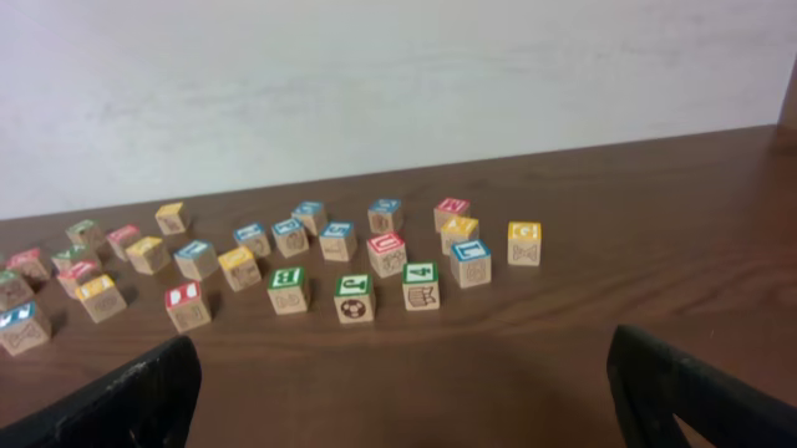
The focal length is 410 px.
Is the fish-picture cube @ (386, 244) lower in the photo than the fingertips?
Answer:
No.
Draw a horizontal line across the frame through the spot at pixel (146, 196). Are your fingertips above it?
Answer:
No.
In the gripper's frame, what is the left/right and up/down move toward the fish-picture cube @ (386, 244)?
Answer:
Left: 0.009 m, down: 0.113 m.
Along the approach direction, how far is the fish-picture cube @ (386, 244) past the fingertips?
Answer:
0.279 m.
